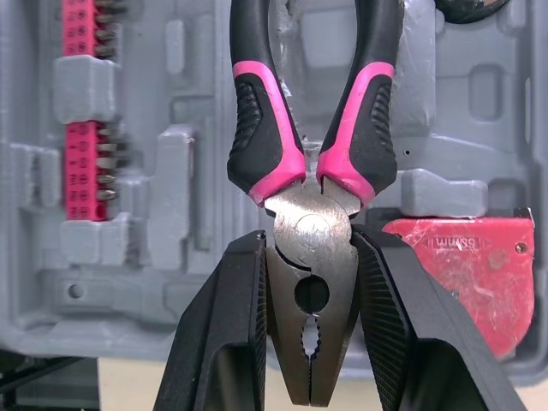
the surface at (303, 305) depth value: 8.7 centimetres
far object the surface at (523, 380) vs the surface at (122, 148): the surface at (122, 148)
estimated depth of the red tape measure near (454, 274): 13.4 centimetres
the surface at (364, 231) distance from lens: 8.7 centimetres
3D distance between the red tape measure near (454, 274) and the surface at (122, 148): 16.1 centimetres
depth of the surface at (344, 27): 15.1 centimetres
